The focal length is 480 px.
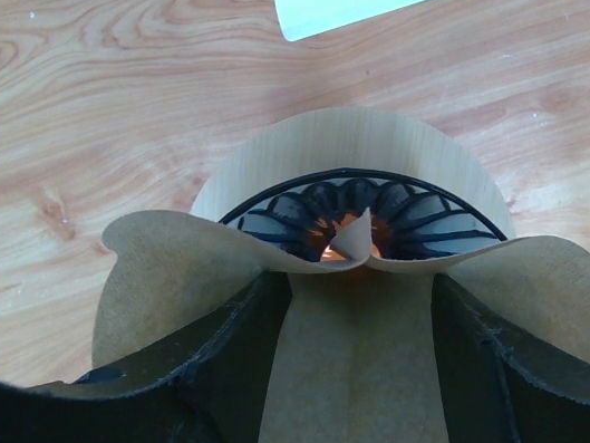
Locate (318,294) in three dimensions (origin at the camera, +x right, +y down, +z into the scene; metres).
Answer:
(0.008, 0.022, 0.147)

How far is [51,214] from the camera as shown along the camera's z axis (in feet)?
1.052

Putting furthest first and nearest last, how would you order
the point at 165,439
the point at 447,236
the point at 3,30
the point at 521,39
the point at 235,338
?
the point at 3,30 → the point at 521,39 → the point at 447,236 → the point at 235,338 → the point at 165,439

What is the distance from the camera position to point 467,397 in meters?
0.099

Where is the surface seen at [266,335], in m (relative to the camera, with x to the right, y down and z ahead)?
(-0.007, 0.030, 0.130)

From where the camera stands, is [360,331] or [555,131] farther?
[555,131]

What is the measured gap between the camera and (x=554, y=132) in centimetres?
28.3

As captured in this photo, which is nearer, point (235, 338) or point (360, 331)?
point (235, 338)

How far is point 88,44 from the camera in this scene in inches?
11.54

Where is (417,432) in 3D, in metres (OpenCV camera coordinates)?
(0.035, 0.059, 0.132)

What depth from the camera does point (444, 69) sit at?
0.917 feet

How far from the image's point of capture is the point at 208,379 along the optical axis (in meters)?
0.081

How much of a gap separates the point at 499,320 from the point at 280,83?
8.76 inches

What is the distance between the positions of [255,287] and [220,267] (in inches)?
0.42

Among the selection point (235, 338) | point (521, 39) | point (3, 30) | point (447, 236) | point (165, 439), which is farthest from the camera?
point (3, 30)

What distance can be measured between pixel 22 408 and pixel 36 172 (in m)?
0.306

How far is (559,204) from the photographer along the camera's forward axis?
0.963 ft

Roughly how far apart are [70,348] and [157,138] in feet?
0.513

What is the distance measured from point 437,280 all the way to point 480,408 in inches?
1.92

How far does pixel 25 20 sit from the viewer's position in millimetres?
293

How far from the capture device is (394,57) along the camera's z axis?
280mm

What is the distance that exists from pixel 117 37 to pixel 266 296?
226 mm

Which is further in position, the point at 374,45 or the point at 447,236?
the point at 374,45
